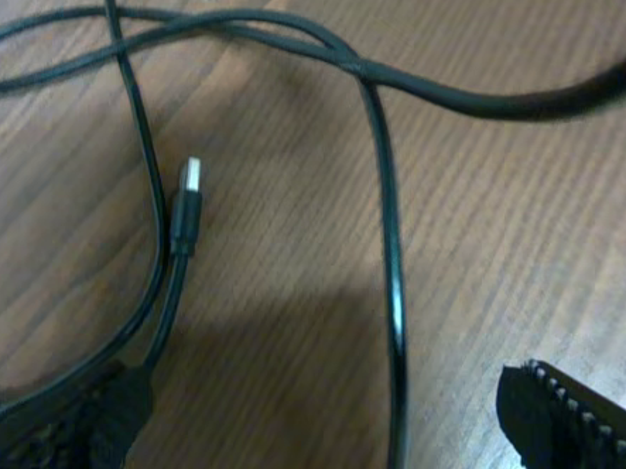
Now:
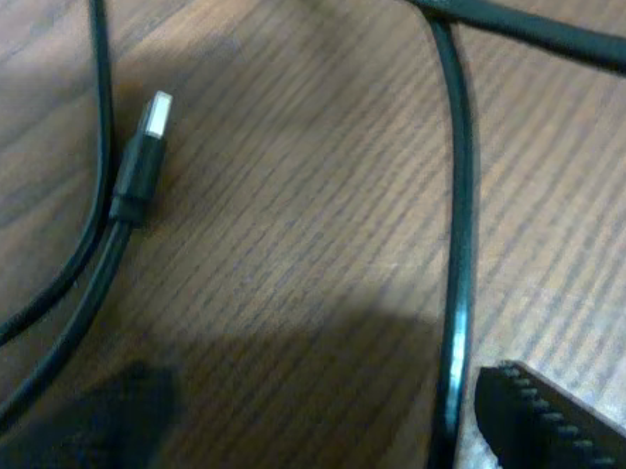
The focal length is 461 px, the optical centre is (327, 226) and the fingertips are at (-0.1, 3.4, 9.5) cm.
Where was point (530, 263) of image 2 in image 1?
[482, 241]
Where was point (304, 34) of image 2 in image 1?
[285, 95]
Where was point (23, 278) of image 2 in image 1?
[117, 307]
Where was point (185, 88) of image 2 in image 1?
[209, 146]
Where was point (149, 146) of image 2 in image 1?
[189, 198]
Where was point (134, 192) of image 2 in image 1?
[185, 234]
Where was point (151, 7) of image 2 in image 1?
[175, 90]
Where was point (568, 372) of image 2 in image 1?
[519, 317]
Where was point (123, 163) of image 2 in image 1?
[174, 213]
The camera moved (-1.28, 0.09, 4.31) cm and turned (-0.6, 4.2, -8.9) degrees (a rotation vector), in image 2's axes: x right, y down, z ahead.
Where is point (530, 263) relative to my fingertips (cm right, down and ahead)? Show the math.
Same point in image 1: (482, 241)
Lens distortion: small
Corrected for the turn = (482, 241) rotated by (0.6, -4.2, 8.9) degrees = (442, 257)
Parallax in x = 442 - 530 = -88 px
Pixels from centre = 442 - 327 = 115 px
Depth = (focal length * move right - pixels from centre * move ahead) / parallax = (461 * (-1.28) - 115 * 4.31) / (-88) = (-590.08 - 495.65) / (-88) = -1085.73 / (-88) = 12.3 cm
Right of the camera = (x - centre x) * depth / focal length = (530 - 327) * 12.3 / 461 = 5.4 cm
Down from the camera = (y - centre y) * depth / focal length = (263 - 226) * 12.3 / 461 = 1.0 cm
Offset = (right, down, depth) - fingertips = (5.4, 1.0, 12.3) - (-0.1, 3.4, 9.5) = (5.5, -2.4, 2.8) cm
Would the fingertips close on that exact spot? no
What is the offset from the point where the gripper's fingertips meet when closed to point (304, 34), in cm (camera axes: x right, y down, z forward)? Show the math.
Same point in image 1: (285, 95)
Lens distortion: small
Corrected for the turn = (285, 95) rotated by (0.6, -4.2, 8.9) degrees = (272, 81)
Parallax in y = 81 - 34 = 47 px
Pixels from centre = 81 - 226 = -145 px
Depth = (focal length * move down - pixels from centre * move ahead) / parallax = (461 * 0.09 - (-145) * 4.31) / 47 = (41.49 - (-624.95)) / 47 = 666.44 / 47 = 14.2 cm
Right of the camera = (x - centre x) * depth / focal length = (304 - 327) * 14.2 / 461 = -0.7 cm
Down from the camera = (y - centre y) * depth / focal length = (34 - 226) * 14.2 / 461 = -5.9 cm
Offset = (right, down, depth) - fingertips = (-0.7, -5.9, 14.2) - (-0.1, 3.4, 9.5) = (-0.6, -9.3, 4.7) cm
Would the fingertips close on that exact spot? no
